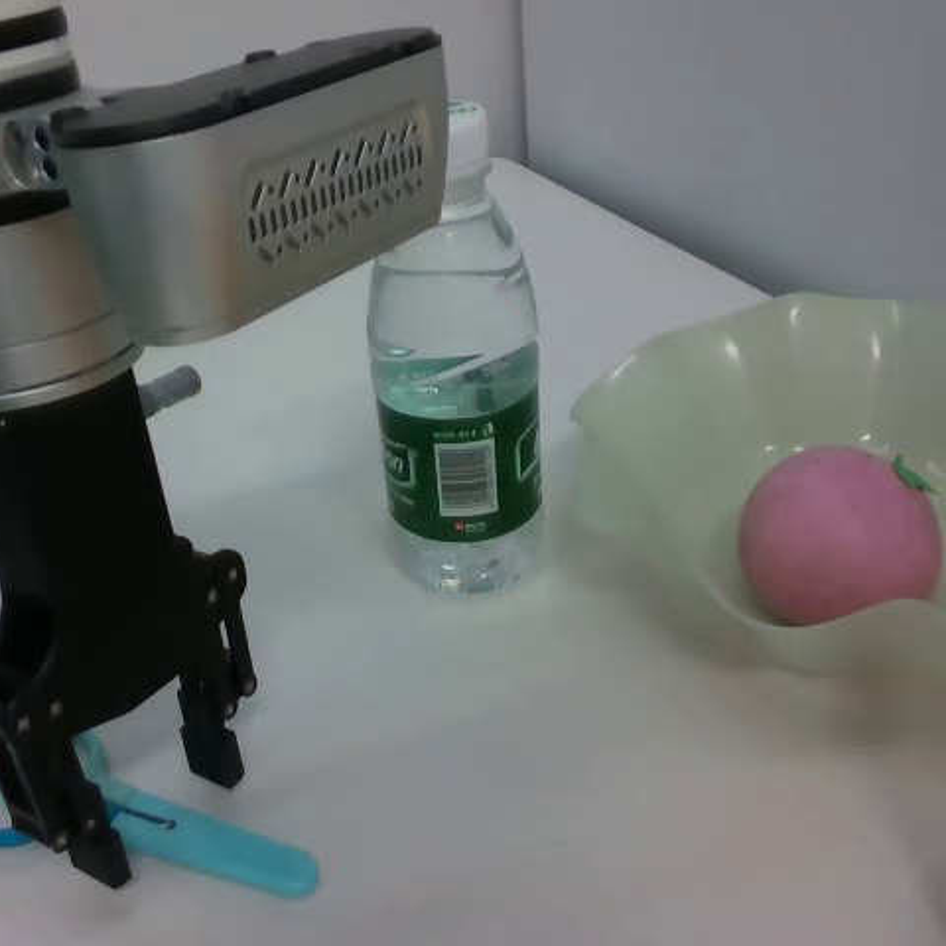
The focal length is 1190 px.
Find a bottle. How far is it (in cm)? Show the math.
Position in the image: (458, 422)
Opposite edges: (369, 350), (539, 346)
Apparent span = √((539 − 369)² + (350 − 346)²) = 170 px
Physical span ≈ 5.9 cm
Depth = focal length × physical span / apparent span = 1190 × 5.9 / 170 = 41.3 cm
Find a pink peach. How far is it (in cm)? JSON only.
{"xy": [838, 535], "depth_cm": 38.6}
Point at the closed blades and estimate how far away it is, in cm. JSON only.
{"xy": [219, 854], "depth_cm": 36.5}
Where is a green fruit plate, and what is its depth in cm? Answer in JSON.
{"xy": [671, 422], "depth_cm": 48.7}
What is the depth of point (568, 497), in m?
0.510
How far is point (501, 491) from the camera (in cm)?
43.3
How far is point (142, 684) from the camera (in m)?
0.316
